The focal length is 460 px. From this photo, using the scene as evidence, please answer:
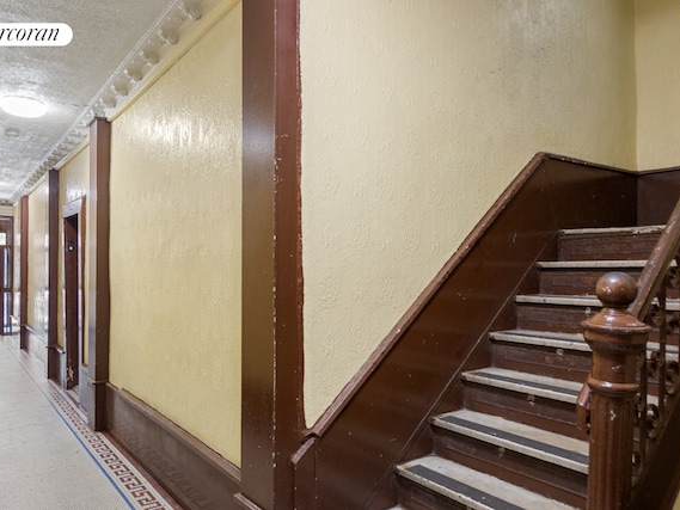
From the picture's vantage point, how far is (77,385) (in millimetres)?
5473

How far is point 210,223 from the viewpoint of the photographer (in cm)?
247

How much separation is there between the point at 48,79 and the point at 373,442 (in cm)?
377

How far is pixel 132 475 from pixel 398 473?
6.71 ft

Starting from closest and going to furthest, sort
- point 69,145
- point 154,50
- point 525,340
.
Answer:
point 525,340
point 154,50
point 69,145

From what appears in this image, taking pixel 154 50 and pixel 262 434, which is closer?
pixel 262 434

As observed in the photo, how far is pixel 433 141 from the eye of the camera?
238 cm

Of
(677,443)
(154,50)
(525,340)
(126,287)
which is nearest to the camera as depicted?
(677,443)

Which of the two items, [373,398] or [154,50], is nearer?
[373,398]

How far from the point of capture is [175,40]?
2.89 meters

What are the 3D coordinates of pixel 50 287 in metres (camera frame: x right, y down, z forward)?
(-3.98, 0.44, 6.22)

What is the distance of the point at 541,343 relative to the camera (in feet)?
7.75

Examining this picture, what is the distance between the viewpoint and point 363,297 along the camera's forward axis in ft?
6.78

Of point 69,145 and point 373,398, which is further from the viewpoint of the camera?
point 69,145

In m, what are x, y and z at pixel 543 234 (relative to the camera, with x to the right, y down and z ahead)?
(1.28, -0.13, 2.96)

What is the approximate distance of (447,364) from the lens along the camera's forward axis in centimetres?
239

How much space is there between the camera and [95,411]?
3.94m

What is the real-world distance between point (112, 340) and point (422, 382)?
2895 mm

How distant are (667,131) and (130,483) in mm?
4797

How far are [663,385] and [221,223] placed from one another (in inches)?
77.9

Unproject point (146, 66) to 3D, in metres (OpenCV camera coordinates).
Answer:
(-1.41, -1.38, 3.32)

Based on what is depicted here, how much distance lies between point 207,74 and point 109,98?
1.86 m

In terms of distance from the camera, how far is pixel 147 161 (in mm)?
3298
